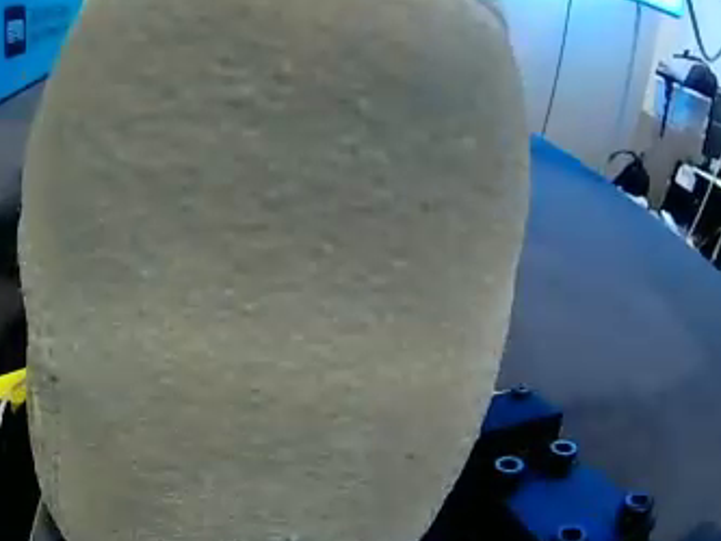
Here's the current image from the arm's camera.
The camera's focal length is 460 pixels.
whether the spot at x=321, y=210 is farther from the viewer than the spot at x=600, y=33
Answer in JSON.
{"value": false}
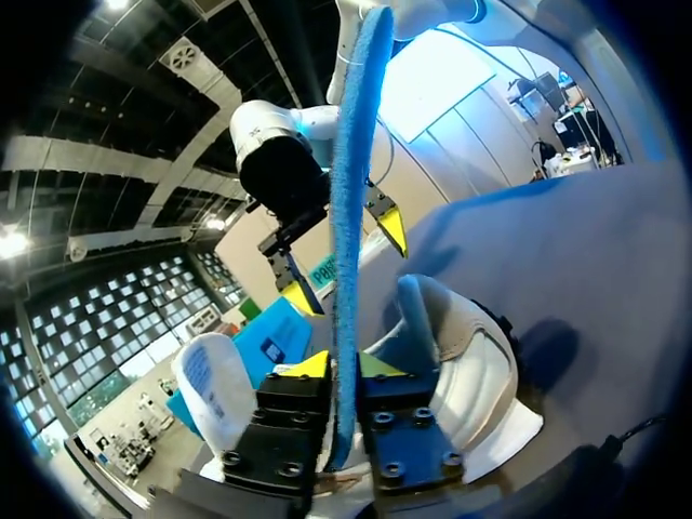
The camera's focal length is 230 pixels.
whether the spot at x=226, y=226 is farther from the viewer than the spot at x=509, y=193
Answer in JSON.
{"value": true}
